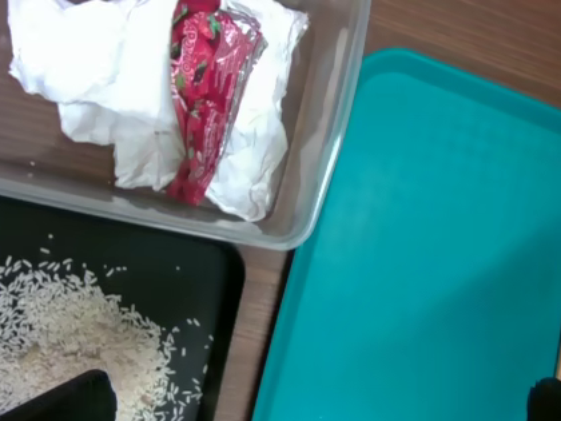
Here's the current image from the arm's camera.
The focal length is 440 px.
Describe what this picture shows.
A clear plastic bin holding crumpled white napkins and a red packet sits on a wooden surface near a black tray with scattered rice and an empty teal tray.
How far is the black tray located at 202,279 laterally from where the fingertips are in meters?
left: 0.091
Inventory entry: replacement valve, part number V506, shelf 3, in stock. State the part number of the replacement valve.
V506
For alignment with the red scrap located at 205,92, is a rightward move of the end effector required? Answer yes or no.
no
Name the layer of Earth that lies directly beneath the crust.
The mantle
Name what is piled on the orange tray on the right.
That tray is teal, and nothing is piled on it.
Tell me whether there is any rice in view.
Yes, there is rice in view.
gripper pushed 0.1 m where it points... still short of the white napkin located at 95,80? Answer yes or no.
yes
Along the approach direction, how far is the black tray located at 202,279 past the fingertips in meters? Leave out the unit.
0.212
